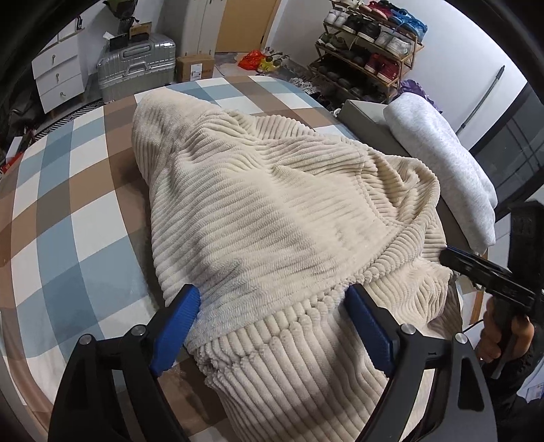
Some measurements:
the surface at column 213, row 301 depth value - 0.094 m
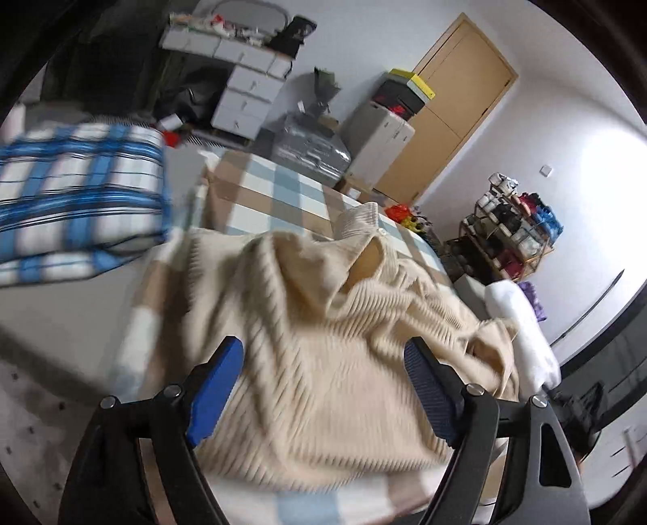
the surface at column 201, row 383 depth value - 0.068 m
